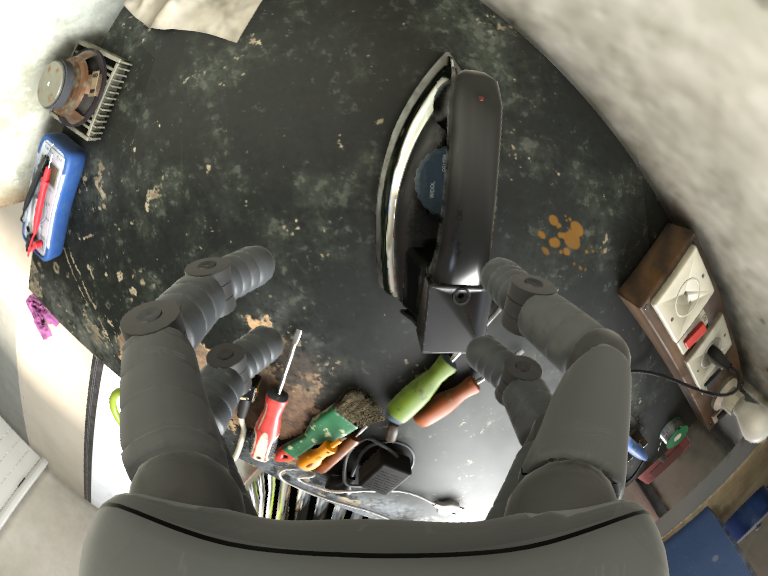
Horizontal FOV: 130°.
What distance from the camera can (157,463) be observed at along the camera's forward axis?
0.037 metres

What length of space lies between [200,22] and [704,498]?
1.009 m

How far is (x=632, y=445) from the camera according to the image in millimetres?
365

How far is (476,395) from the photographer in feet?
1.184

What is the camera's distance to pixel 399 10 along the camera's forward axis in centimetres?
22.2

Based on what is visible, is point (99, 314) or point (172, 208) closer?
point (172, 208)

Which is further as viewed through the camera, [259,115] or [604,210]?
[604,210]

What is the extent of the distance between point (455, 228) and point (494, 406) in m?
0.269

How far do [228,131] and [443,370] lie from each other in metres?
0.303

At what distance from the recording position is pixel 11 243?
0.686 metres

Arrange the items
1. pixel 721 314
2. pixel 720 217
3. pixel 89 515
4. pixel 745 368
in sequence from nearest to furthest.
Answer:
pixel 720 217 → pixel 721 314 → pixel 745 368 → pixel 89 515

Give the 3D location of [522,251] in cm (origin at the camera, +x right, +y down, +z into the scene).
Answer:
(13.1, -3.5, 30.2)

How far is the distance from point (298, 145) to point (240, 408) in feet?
0.918

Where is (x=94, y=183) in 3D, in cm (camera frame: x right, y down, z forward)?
(-31.7, -11.5, 26.3)

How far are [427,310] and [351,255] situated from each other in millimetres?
120

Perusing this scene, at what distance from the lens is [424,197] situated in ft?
0.750

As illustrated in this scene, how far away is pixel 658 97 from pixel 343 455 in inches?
18.80

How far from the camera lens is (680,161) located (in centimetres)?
20.4

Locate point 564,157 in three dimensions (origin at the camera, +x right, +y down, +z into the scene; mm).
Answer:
(168, -122, 269)

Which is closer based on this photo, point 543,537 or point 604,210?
point 543,537

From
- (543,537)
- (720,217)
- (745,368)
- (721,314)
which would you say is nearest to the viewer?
(543,537)

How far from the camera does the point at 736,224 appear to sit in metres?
0.183

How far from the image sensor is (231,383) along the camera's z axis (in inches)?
4.28
